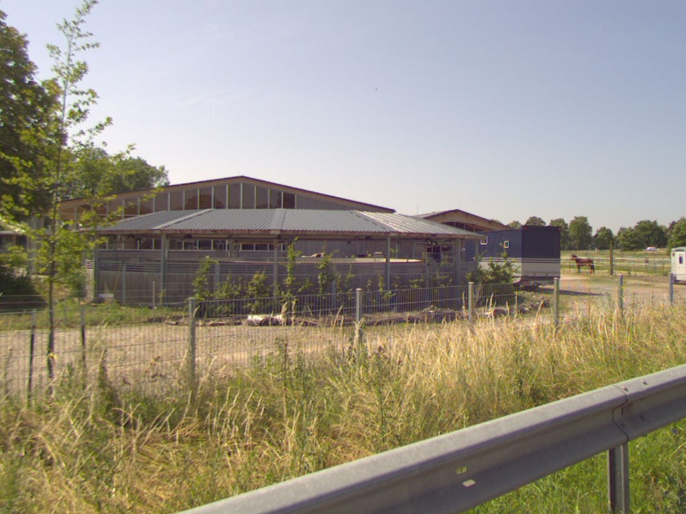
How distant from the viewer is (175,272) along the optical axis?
25.0 meters

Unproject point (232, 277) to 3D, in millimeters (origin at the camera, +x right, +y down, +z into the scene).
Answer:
(-3789, 673, 21134)

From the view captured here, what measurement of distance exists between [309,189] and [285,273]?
29906mm

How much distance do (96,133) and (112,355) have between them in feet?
21.2

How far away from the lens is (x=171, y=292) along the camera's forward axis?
71.1 ft

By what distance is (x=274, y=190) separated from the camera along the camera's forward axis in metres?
52.2

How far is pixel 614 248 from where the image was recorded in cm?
5298

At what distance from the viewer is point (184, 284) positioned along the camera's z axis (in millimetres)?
21509

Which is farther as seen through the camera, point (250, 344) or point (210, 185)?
point (210, 185)

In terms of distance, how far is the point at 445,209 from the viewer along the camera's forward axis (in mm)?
51035

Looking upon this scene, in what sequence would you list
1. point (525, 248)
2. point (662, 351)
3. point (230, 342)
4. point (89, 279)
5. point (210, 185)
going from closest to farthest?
point (662, 351)
point (230, 342)
point (89, 279)
point (525, 248)
point (210, 185)

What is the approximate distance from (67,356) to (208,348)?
2.80m

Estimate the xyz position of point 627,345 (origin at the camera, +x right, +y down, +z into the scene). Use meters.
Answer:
(4.22, 1.26, 8.94)

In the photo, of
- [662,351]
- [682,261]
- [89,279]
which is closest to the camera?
[662,351]

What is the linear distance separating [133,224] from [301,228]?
21.6ft

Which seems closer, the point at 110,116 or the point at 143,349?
the point at 110,116

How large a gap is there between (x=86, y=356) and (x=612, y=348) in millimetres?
9976

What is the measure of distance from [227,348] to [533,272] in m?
24.2

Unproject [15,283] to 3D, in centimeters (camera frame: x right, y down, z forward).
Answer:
(-1685, 127, 3219)

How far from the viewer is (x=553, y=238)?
34.2m

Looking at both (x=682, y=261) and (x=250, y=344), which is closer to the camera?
(x=250, y=344)

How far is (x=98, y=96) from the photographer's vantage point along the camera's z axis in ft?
23.0

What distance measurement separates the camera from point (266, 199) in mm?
56267
